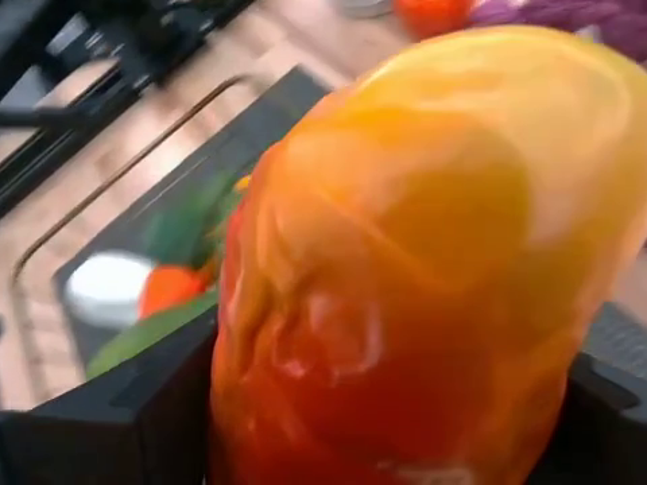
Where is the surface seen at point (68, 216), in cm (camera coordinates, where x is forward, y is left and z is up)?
(50.8, 30.5, 3.1)

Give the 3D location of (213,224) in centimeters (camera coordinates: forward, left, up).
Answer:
(26.0, 6.6, 1.1)

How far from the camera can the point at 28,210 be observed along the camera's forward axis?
0.541 m

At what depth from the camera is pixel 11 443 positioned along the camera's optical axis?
0.117 feet

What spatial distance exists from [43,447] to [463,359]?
4.7cm

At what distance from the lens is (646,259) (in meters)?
0.284

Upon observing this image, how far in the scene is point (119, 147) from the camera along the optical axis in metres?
0.533

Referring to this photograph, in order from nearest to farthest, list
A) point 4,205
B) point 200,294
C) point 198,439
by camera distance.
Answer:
point 198,439, point 200,294, point 4,205

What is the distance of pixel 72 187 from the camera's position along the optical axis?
0.529 meters

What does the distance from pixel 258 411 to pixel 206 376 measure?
2.2cm

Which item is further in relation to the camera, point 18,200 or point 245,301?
point 18,200

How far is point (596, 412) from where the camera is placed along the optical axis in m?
0.064

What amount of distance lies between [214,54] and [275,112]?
160 mm

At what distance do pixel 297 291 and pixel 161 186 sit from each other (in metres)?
0.452

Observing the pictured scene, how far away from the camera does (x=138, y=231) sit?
452mm

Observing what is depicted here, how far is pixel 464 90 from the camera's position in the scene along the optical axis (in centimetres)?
5.9

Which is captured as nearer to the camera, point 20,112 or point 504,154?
point 504,154

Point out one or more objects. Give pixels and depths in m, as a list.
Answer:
- orange-red pepper [434,256]: 0.055 m
